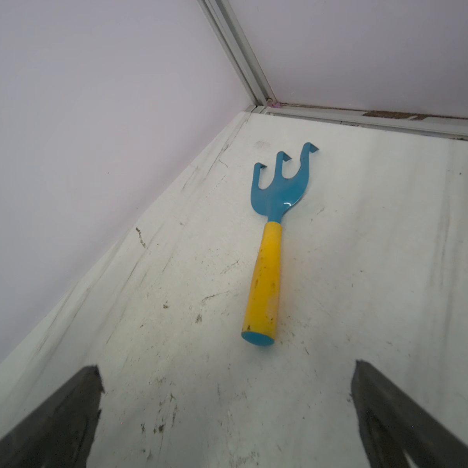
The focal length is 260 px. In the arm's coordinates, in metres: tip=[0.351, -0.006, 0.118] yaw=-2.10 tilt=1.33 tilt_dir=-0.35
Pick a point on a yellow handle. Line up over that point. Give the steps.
Yellow handle: pixel (262, 312)
Going straight down, the gripper lands at: (327, 434)
Offset right in the picture ≈ -0.022 m
Offset up in the picture ≈ 0.068 m
Picture right, in the arm's axes = (cos(yaw), sin(yaw)) = (cos(-2.10), sin(-2.10)) = (-0.505, -0.863)
Picture up, in the arm's axes = (-sin(yaw), cos(yaw)) = (0.863, -0.505)
Move = offset right × picture right + offset up × picture up = -0.022 × (-0.505, -0.863) + 0.068 × (0.863, -0.505) = (0.070, -0.015) m
New position = tip + move = (0.351, -0.006) + (0.070, -0.015) = (0.421, -0.021) m
Length of the move = √(0.070² + (-0.015)²) = 0.072 m
Already lined up (within 0.02 m)? 0.072 ≥ 0.02, so no
